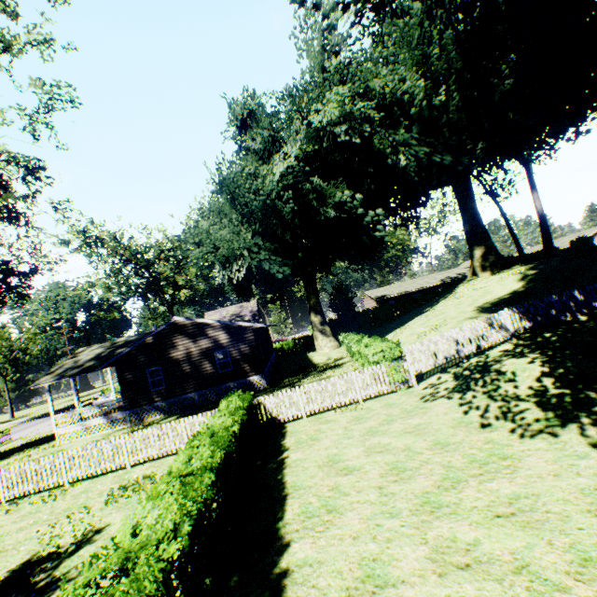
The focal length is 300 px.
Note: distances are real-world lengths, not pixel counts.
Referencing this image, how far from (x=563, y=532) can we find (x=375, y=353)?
915 centimetres

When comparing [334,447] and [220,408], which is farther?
[220,408]

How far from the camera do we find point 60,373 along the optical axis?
864 inches

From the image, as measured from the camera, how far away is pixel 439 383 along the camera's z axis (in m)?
12.7

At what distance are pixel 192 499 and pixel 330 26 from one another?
11.3 metres

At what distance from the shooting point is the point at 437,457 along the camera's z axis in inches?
288

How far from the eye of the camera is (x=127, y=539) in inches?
169

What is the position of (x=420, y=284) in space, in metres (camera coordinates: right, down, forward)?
(24.00, -2.67, 58.84)

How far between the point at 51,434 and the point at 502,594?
1361 inches

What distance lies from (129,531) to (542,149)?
3365cm

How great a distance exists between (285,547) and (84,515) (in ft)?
24.7

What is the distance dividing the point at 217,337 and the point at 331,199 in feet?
43.5

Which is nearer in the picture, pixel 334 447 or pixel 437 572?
pixel 437 572

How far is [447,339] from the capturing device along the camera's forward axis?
13312 mm

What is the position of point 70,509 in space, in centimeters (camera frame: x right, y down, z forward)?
(-755, 700, 988)

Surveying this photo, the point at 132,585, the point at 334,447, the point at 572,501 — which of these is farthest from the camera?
the point at 334,447

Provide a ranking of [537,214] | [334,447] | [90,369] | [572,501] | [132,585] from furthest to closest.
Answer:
[537,214] → [90,369] → [334,447] → [572,501] → [132,585]

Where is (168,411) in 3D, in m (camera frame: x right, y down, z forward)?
(-9.96, 8.67, 22.84)

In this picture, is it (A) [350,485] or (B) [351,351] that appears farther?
(B) [351,351]

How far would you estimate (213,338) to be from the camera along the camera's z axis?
72.7 ft

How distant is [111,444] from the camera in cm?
1240

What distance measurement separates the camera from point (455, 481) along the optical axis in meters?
6.26

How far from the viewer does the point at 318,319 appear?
31.3 metres
